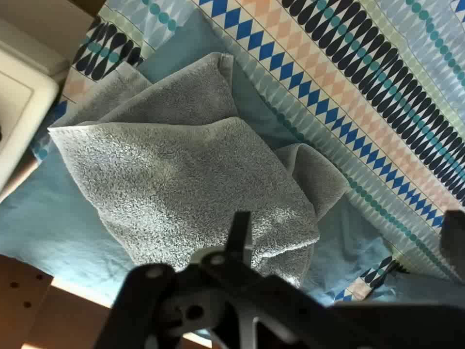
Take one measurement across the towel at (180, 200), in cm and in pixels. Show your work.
True size ≈ 24.4 cm
Edges: (127, 250), (254, 131)
Apparent size = √((254 − 127)² + (250 − 131)²) = 174 px
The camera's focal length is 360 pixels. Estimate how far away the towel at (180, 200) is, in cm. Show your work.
Distance from the camera = focal length × true size ÷ apparent size = 360 × 24.4 ÷ 174 = 50.5 cm
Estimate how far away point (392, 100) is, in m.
0.70
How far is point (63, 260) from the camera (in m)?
0.52
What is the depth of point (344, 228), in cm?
79.0
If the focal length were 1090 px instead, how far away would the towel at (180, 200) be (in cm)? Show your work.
Distance from the camera = focal length × true size ÷ apparent size = 1090 × 24.4 ÷ 174 = 152.9 cm
